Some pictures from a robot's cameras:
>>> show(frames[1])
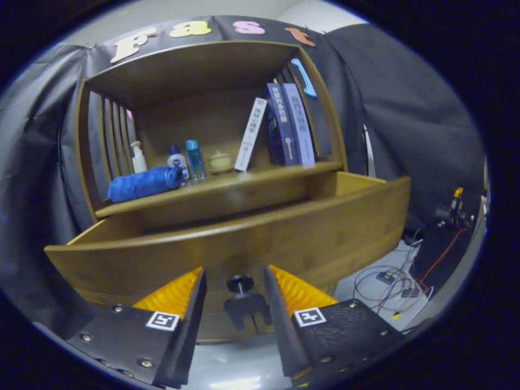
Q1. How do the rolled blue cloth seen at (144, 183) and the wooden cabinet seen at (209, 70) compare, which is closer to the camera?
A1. rolled blue cloth

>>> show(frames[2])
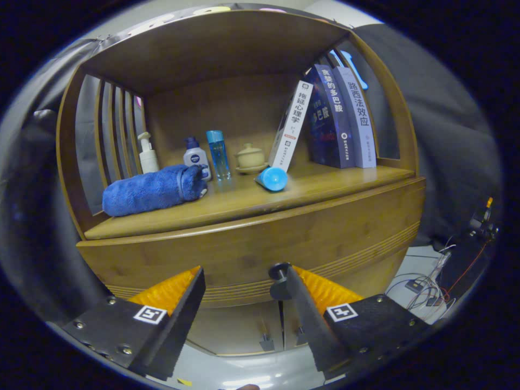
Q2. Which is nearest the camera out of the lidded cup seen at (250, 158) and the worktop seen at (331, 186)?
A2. worktop

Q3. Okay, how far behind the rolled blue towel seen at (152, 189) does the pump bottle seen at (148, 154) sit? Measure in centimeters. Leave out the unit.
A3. 15.6

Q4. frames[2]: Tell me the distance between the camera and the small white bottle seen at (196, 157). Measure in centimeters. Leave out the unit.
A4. 42.5

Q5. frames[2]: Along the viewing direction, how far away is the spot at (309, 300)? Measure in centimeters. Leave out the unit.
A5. 8.4

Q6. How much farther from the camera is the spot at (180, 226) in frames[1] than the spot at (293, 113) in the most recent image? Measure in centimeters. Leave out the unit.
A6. 9.9

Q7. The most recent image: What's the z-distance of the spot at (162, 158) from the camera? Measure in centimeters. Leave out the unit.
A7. 47.0

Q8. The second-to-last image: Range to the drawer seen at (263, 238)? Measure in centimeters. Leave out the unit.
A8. 15.6

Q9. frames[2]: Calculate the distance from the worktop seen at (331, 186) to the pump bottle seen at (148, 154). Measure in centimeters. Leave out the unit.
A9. 41.8

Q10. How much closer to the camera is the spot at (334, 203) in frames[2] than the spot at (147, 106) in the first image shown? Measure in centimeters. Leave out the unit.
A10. 31.7

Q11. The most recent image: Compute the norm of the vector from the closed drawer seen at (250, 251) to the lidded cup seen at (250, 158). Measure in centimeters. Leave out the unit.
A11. 29.1

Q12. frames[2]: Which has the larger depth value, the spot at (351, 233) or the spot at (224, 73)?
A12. spot at (224, 73)

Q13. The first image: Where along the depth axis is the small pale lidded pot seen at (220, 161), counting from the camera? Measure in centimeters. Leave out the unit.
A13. 52.3

